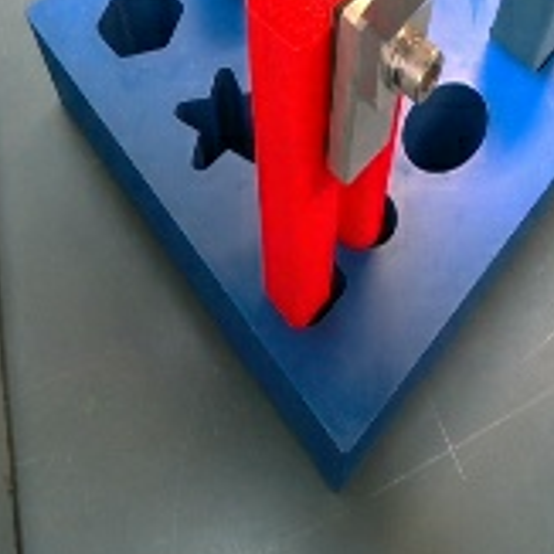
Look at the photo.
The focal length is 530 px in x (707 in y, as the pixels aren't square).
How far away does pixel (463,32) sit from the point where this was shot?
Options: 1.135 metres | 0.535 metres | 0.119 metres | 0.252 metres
0.252 metres

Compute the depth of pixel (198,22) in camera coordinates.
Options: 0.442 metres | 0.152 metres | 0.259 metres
0.259 metres

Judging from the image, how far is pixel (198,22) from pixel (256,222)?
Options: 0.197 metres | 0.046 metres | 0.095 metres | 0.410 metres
0.095 metres

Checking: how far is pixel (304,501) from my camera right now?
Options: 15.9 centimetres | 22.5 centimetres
22.5 centimetres

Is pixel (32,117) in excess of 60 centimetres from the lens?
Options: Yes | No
No

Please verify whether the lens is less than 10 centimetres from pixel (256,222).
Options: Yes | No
No

